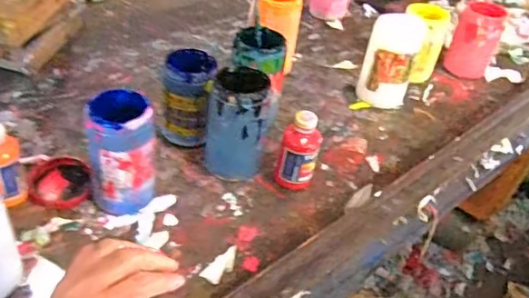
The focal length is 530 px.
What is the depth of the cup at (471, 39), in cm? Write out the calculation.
Endpoints: (490, 2), (461, 78)
Actual size ≈ 18.0 cm
Size in pixels = sqrt((490 - 461)^2 + (78 - 2)^2) = 81 px
Depth = focal length * actual size / size in pixels = 530 * 18.0 / 81 = 117.8 cm
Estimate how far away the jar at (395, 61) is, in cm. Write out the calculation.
Endpoints: (404, 13), (377, 108)
Actual size ≈ 19.6 cm
Size in pixels = sqrt((404 - 377)^2 + (108 - 13)^2) = 99 px
Depth = focal length * actual size / size in pixels = 530 * 19.6 / 99 = 104.9 cm
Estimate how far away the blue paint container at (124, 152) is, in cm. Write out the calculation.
Endpoints: (115, 89), (130, 214)
Actual size ≈ 18.3 cm
Size in pixels = sqrt((130 - 115)^2 + (214 - 89)^2) = 126 px
Depth = focal length * actual size / size in pixels = 530 * 18.3 / 126 = 77.0 cm
